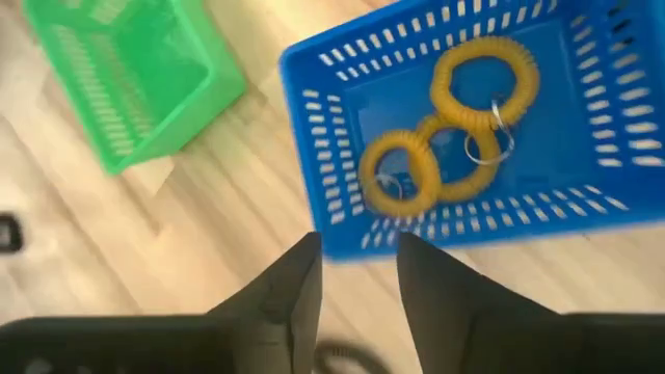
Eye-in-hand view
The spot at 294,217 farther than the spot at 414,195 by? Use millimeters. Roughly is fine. Roughly 39 mm
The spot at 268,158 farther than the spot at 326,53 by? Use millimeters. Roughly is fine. Roughly 71 mm
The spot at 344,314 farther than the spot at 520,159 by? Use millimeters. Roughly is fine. Roughly 52 mm
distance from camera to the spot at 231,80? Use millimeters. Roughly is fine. Roughly 215 mm
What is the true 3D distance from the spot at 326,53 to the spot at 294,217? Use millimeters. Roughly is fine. Roughly 116 mm
